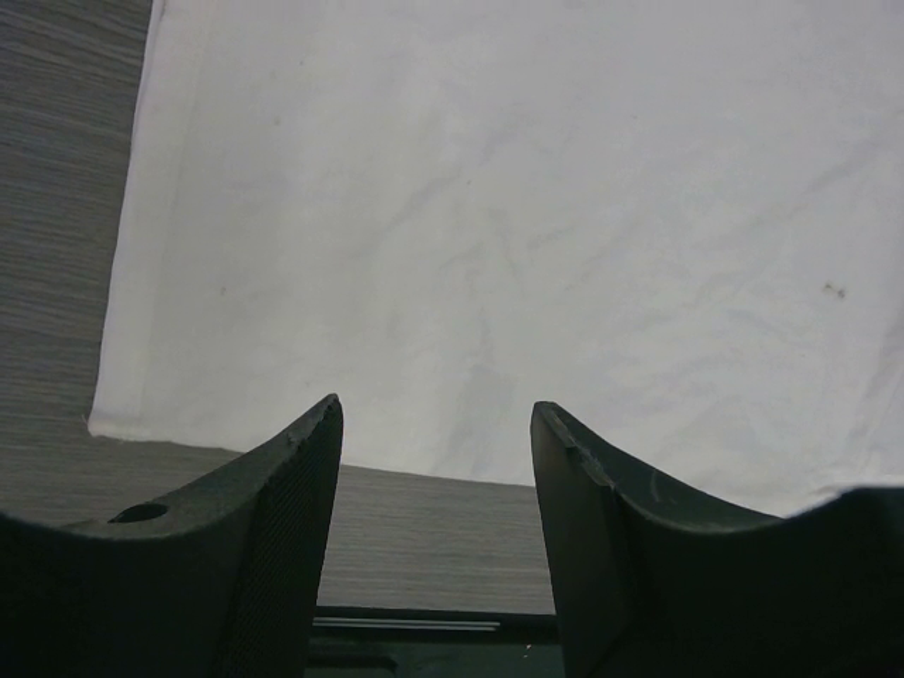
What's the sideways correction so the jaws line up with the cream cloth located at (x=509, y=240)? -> Right 4 cm.
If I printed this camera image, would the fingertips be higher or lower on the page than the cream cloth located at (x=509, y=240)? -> Lower.
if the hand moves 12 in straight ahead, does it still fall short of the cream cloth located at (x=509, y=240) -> No.
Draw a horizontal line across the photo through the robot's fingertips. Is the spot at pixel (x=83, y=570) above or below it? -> Below.
